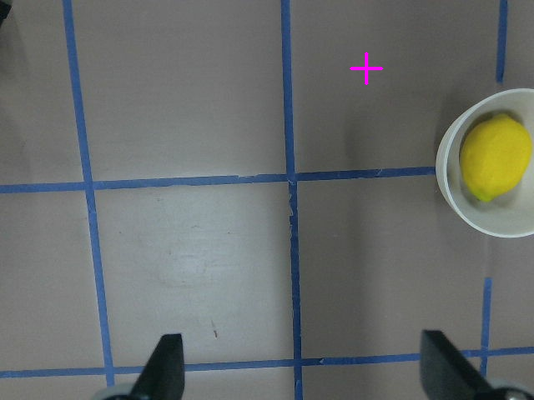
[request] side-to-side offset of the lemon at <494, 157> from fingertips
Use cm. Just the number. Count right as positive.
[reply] 21.8
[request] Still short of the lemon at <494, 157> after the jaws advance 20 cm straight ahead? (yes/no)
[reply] Yes
